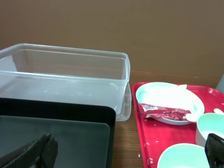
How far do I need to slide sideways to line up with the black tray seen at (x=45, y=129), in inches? left: 6.8
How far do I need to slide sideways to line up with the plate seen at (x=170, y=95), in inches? right: 4.6
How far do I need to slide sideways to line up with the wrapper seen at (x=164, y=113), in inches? right: 3.0
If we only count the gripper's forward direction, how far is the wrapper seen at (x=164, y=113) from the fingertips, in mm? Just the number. 219
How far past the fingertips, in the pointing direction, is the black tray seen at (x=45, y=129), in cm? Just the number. 16.8
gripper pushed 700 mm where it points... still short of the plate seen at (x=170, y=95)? nope
